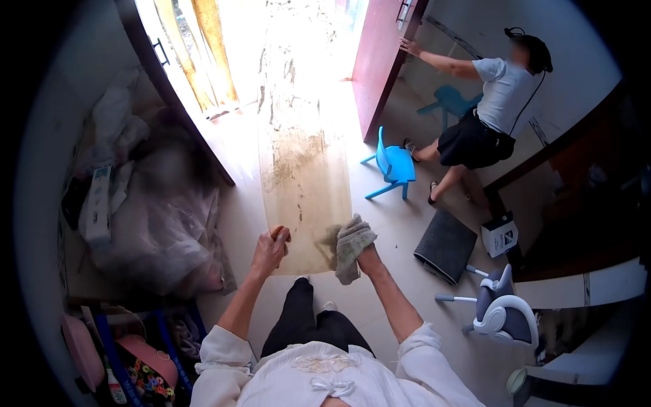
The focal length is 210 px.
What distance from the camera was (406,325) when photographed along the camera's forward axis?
0.354m

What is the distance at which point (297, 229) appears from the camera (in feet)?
1.485

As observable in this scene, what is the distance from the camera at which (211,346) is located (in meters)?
0.274

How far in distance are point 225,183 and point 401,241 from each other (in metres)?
1.406

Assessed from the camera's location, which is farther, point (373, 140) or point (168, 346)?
point (373, 140)

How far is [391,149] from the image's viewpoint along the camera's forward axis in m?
1.450

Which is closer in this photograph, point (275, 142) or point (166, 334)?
point (275, 142)

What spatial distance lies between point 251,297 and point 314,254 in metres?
0.160

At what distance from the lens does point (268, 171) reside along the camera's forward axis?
16.38 inches

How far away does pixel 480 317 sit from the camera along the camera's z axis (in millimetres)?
914

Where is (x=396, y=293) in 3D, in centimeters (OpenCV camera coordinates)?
(15.0, 18.9, 39.5)

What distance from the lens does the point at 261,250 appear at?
0.403 meters

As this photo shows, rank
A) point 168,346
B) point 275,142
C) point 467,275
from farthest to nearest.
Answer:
point 467,275 > point 168,346 > point 275,142

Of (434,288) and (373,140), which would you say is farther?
(373,140)

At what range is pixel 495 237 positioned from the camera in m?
1.351

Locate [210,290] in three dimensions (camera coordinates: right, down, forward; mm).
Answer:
(-814, 593, 1215)

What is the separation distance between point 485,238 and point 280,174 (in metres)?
1.805

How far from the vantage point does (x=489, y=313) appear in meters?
0.810

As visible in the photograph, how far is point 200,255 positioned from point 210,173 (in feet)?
2.155

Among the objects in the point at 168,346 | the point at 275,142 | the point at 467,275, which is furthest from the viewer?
the point at 467,275

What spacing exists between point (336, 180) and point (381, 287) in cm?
25.5

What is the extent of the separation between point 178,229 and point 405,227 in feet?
5.144

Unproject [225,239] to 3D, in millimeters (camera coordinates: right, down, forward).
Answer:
(-743, 256, 1416)
